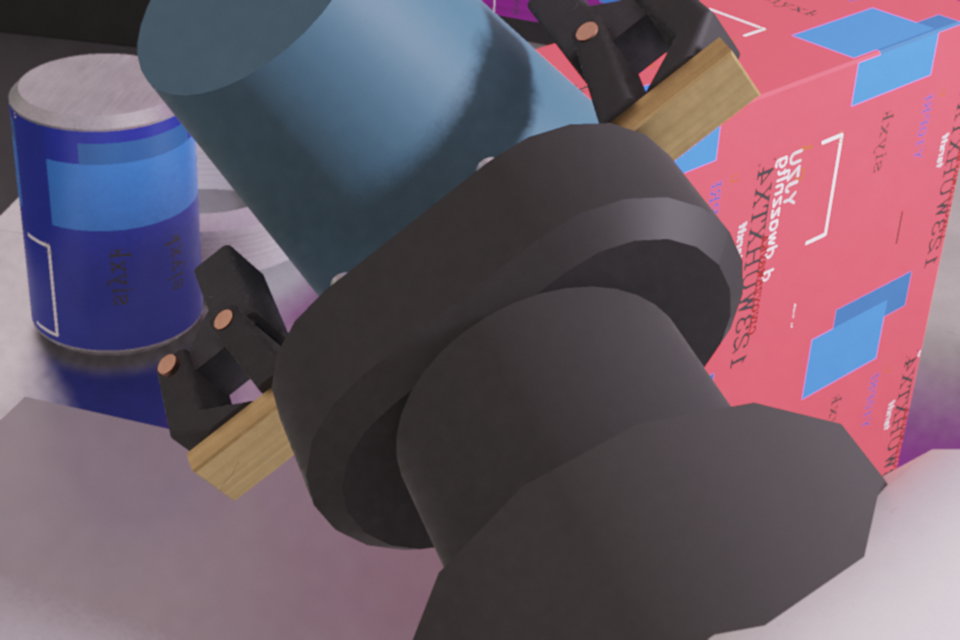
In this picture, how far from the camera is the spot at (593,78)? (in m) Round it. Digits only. 0.32
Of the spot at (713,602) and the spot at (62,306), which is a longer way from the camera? spot at (62,306)
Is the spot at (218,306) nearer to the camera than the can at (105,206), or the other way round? spot at (218,306)
